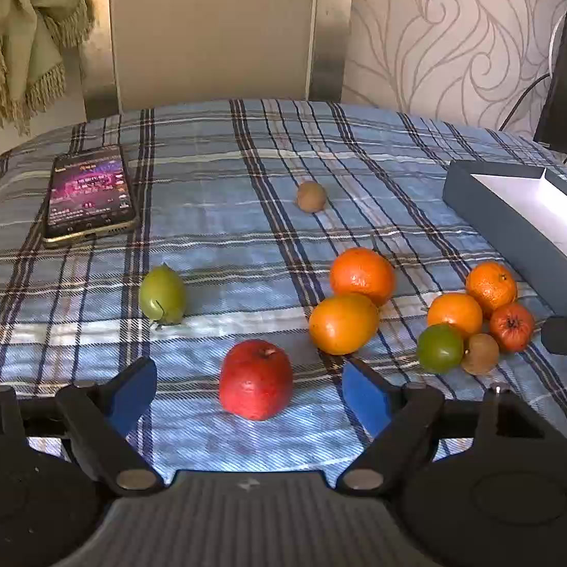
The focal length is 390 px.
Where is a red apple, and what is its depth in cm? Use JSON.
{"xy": [256, 371], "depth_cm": 15.4}
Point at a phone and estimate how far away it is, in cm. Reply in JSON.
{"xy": [90, 195], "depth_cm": 29.9}
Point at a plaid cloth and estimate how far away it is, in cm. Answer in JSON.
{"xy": [19, 313], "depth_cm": 20.7}
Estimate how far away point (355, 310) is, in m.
0.188
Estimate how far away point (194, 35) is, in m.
0.456
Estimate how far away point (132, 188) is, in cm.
32.4
